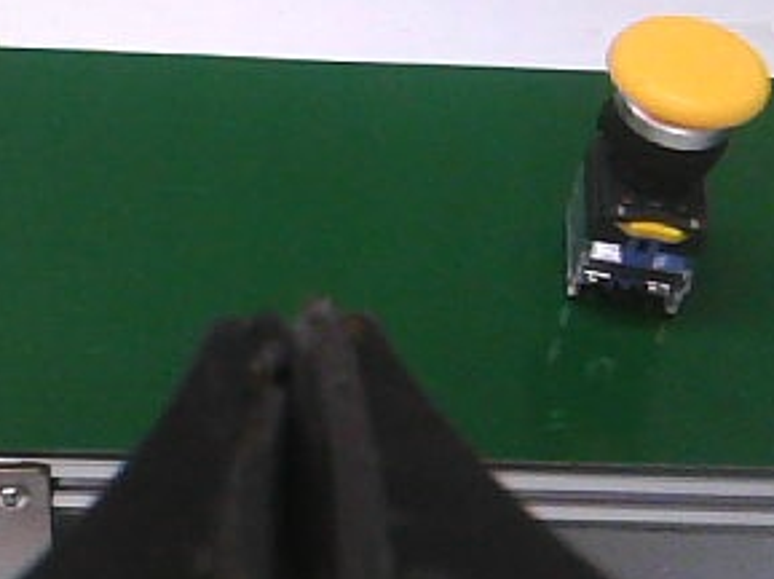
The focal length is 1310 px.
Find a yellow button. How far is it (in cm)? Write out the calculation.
Pixel: (692, 73)
Edges: (611, 72), (767, 72)
Size in pixels = 767 - 611 = 156 px
Real size ~ 3.8 cm
Distance = focal length * real size / size in pixels = 1310 * 3.8 / 156 = 31.9 cm
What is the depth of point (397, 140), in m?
0.40
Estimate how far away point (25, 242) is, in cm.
35.7
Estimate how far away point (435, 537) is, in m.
0.08
